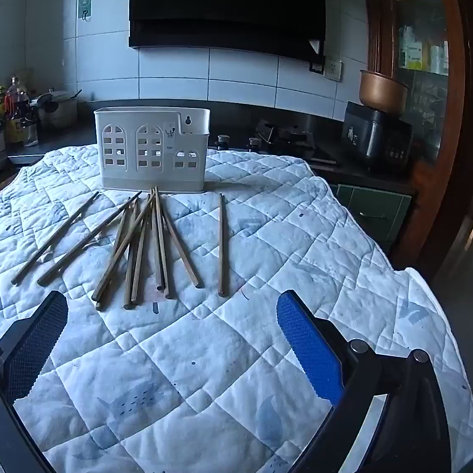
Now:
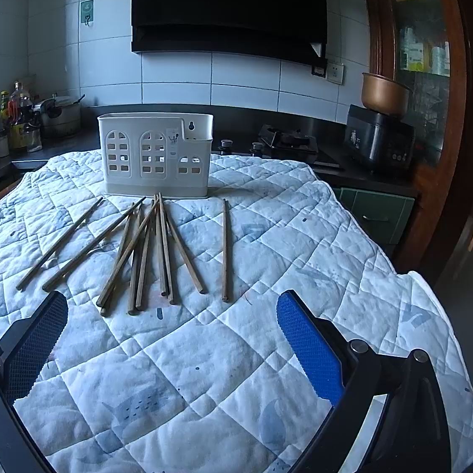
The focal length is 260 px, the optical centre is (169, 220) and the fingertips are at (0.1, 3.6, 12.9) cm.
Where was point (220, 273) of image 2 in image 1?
[216, 267]
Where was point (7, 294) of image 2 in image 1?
[2, 289]
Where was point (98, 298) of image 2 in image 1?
[94, 292]
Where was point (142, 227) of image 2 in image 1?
[138, 221]
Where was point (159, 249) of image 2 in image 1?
[155, 243]
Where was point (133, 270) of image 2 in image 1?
[129, 264]
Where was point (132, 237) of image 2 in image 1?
[127, 231]
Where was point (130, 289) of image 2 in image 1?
[126, 283]
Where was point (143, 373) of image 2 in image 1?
[139, 367]
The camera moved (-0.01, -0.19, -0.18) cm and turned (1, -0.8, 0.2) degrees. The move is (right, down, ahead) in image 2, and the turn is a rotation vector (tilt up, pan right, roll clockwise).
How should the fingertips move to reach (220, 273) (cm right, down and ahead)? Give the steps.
In image 1: (216, 267)
Lens distortion: small
Corrected for the turn = (216, 267) rotated by (-1, 0.8, -0.2) degrees = (220, 272)
Shift in y = 272 − 273 = -1 px, too small to triangulate
Depth ≈ 28.6 cm
Right of the camera ≈ 5.8 cm
Down from the camera ≈ 5.9 cm
From the fingertips = (right, down, depth) − fingertips = (5.8, 5.9, 28.6) − (0.1, 3.6, 12.9) = (5.7, 2.3, 15.7) cm
Between the fingers? no
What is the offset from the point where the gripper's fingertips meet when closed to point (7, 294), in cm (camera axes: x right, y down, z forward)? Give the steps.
In image 1: (2, 289)
Lens distortion: too large to triangulate
Depth ≈ 24.3 cm
Right of the camera ≈ -18.3 cm
Down from the camera ≈ 8.4 cm
From the fingertips = (right, down, depth) − fingertips = (-18.3, 8.4, 24.3) − (0.1, 3.6, 12.9) = (-18.4, 4.8, 11.4) cm
Between the fingers? no
